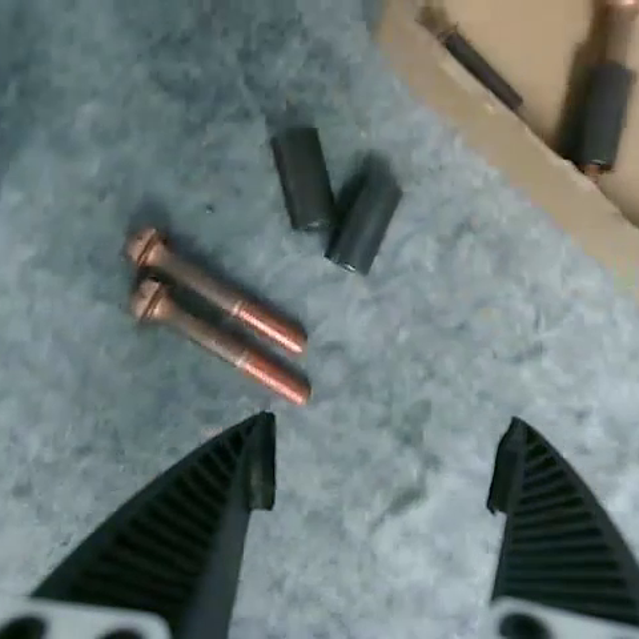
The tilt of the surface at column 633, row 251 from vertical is 3 deg.
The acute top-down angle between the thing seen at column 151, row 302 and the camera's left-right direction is 36 deg.
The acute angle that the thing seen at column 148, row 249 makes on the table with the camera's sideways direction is 34 deg.
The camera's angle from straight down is 5 deg.
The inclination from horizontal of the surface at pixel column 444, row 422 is 0 deg.
